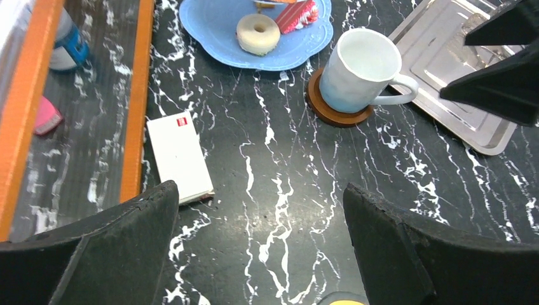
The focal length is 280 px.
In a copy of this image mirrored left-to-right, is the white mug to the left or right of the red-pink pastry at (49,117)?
left
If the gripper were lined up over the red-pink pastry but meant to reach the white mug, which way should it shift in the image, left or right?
right
